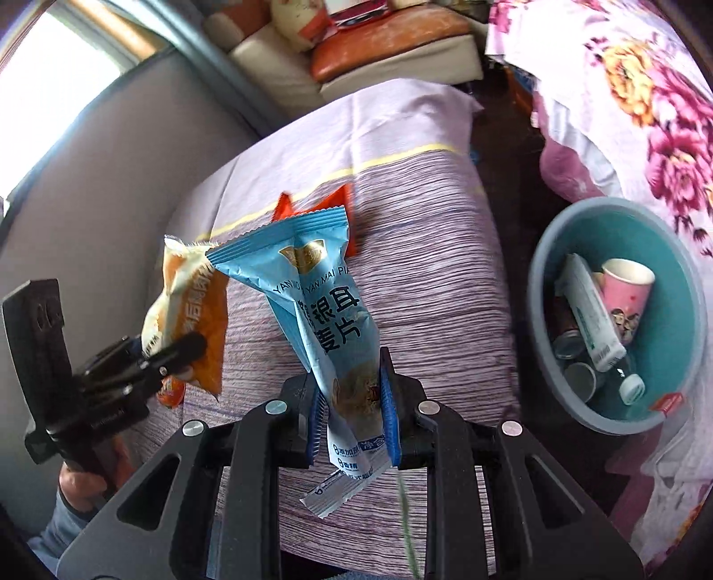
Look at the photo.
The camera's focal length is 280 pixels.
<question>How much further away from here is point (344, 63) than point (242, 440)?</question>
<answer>27.4 in</answer>
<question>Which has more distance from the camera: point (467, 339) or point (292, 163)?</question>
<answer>Point (292, 163)</answer>
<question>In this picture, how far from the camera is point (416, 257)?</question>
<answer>8.4 in</answer>
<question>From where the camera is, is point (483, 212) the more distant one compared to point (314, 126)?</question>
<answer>No</answer>
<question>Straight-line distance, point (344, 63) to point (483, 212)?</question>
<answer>37.2 in</answer>
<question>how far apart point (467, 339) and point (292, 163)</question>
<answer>12.7 in</answer>
